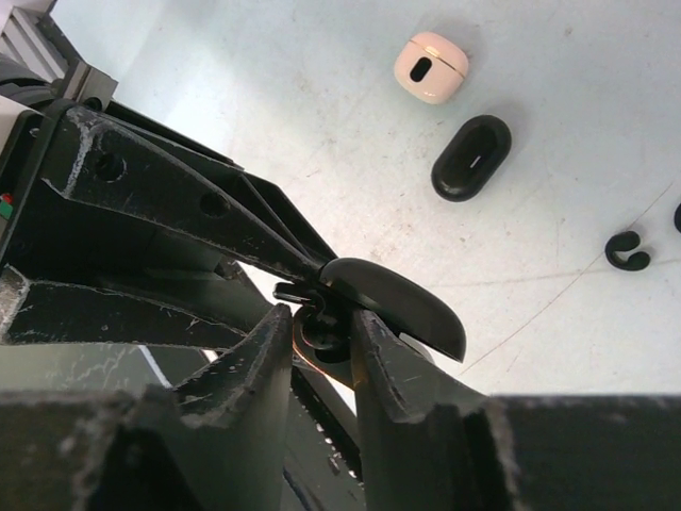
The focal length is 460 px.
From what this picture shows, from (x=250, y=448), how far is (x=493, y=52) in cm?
35.4

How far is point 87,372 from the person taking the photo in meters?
0.540

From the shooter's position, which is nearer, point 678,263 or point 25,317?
point 25,317

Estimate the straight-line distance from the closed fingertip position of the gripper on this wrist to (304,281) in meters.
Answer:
0.013

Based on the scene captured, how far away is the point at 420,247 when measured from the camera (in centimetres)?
36.8

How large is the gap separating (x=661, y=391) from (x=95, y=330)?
1.080 feet

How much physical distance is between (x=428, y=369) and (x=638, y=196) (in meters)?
0.285

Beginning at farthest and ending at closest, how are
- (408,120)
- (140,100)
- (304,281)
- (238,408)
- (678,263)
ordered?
(140,100)
(408,120)
(678,263)
(304,281)
(238,408)

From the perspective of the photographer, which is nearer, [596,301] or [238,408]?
[238,408]

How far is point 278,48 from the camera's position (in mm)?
431

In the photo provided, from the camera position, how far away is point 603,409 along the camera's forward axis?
1.36 inches

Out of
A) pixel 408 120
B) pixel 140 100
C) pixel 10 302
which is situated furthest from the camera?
pixel 140 100

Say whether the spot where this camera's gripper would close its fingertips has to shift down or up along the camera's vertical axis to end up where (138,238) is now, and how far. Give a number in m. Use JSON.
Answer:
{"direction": "up", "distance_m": 0.024}

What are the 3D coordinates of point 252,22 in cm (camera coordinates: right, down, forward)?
(-8.6, -22.9, 44.5)

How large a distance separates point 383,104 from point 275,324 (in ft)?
1.004

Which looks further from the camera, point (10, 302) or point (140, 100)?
point (140, 100)

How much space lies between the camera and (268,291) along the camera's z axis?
0.436 meters

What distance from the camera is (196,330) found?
0.151 m

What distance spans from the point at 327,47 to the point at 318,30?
0.020m

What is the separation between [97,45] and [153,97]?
0.132 meters

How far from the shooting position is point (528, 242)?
1.095 feet

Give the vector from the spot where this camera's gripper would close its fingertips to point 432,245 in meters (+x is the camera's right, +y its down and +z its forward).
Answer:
(0.079, -0.026, 0.215)

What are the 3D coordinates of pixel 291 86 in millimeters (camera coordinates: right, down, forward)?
(-46, -157, 424)

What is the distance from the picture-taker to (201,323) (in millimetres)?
151

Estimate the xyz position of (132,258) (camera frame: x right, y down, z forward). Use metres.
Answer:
(-0.071, 0.001, 0.153)

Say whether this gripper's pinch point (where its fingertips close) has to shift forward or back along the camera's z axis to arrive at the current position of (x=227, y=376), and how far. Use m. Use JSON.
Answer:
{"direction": "back", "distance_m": 0.063}

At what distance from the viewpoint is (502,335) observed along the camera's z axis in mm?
340
